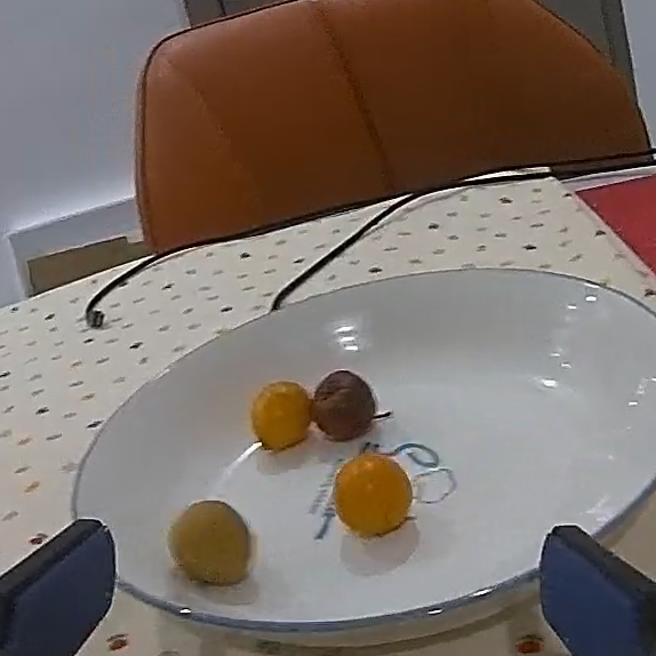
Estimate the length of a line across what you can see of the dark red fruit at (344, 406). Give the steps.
True size ≈ 2.7 cm
Opposite edges: (344, 370), (344, 441)
Apparent size = 441 − 370 = 71 px
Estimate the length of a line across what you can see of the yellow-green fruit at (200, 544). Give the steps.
True size ≈ 2.7 cm
Opposite edges: (167, 544), (253, 544)
Apparent size = 253 − 167 = 86 px
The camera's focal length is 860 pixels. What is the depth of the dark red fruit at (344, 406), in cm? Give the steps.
Distance = focal length × true size ÷ apparent size = 860 × 2.7 ÷ 71 = 32.7 cm
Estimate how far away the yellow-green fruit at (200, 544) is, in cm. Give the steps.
Distance = focal length × true size ÷ apparent size = 860 × 2.7 ÷ 86 = 27.0 cm
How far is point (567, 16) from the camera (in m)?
1.645
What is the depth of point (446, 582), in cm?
24.2
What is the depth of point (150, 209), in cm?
64.7
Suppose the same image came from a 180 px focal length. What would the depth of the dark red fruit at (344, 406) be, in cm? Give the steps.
Distance = focal length × true size ÷ apparent size = 180 × 2.7 ÷ 71 = 6.8 cm
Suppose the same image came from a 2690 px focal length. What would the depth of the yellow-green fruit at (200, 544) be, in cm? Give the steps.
Distance = focal length × true size ÷ apparent size = 2690 × 2.7 ÷ 86 = 84.5 cm
